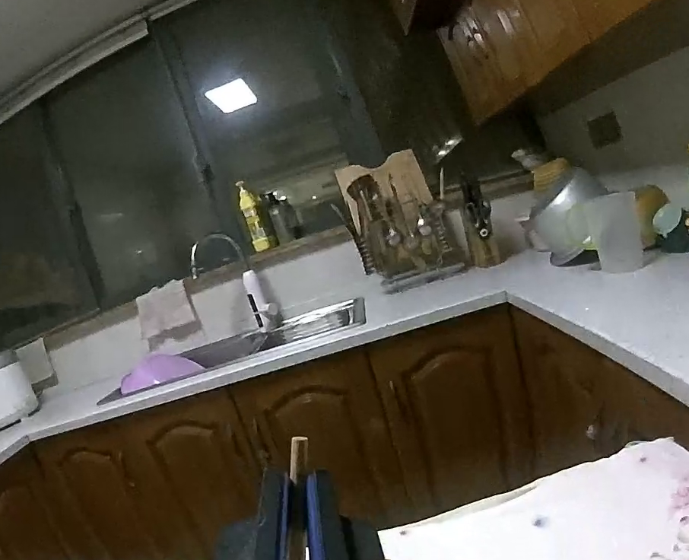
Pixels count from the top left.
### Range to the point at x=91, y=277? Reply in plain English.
Somewhere near 6 feet.

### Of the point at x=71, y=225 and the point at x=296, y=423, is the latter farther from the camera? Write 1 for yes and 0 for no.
0

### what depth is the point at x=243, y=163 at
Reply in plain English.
Approximately 6 feet.

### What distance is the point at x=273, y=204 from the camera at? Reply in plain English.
Estimated at 5 feet.

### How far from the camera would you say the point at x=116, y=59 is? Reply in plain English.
6 feet.

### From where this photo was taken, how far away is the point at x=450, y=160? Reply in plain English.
6 feet, roughly.

